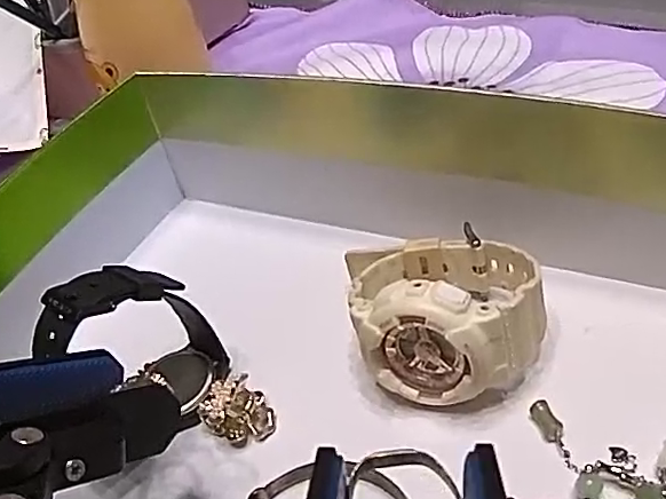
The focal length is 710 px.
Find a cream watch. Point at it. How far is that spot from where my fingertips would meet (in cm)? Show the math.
Where the fingertips would meet: at (415, 483), depth ~ 12.9 cm
Cream watch: at (449, 317), depth ~ 20.2 cm
Forward = object depth - fingertip depth = 20.2 - 12.9 = 7.3 cm
Right of the fingertips ~ 1.0 cm
Down from the fingertips ~ -2.9 cm
Distance = sqrt(forward**2 + right**2 + down**2) = sqrt(7.3**2 + 1.0**2 + (-2.9)**2) = 7.9 cm
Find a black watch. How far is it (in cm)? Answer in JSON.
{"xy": [200, 364], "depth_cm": 24.7}
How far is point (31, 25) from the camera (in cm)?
39.2
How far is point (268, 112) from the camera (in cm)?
26.9
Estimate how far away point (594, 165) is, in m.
0.225
